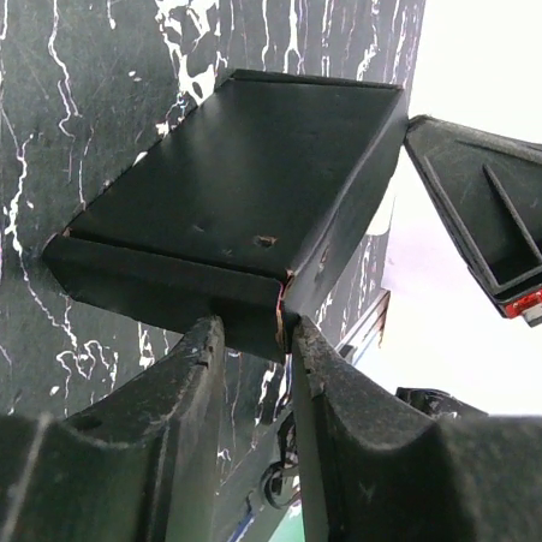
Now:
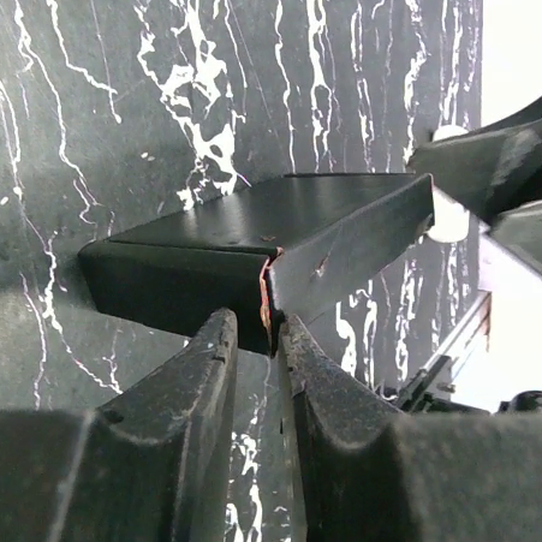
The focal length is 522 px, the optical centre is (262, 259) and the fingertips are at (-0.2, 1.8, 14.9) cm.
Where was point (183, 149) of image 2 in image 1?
[168, 79]
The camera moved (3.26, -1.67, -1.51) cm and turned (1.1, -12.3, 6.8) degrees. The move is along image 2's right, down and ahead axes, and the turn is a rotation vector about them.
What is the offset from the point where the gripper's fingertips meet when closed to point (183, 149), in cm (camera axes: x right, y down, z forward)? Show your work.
In image 1: (168, 79)
Lens distortion: small
Corrected for the turn = (168, 79) rotated by (-1.1, 12.3, -6.8) degrees = (262, 99)
Disparity in x = 262 - 183 = 79 px
Pixels from centre = 262 - 262 = 0 px
Depth = (focal length · move right - pixels from centre · move ahead) / disparity = (522 · 3.26 - 0 · (-1.51)) / 79 = (1701.72 - 0) / 79 = 1701.72 / 79 = 21.5 cm
Right of the camera = (x - centre x) · depth / focal length = (183 - 262) · 21.5 / 522 = -3.3 cm
Down from the camera = (y - centre y) · depth / focal length = (149 - 259) · 21.5 / 522 = -4.5 cm
Offset = (right, down, depth) - fingertips = (-3.3, -4.5, 21.5) - (-0.2, 1.8, 14.9) = (-3.1, -6.3, 6.6) cm
Between the fingers? no
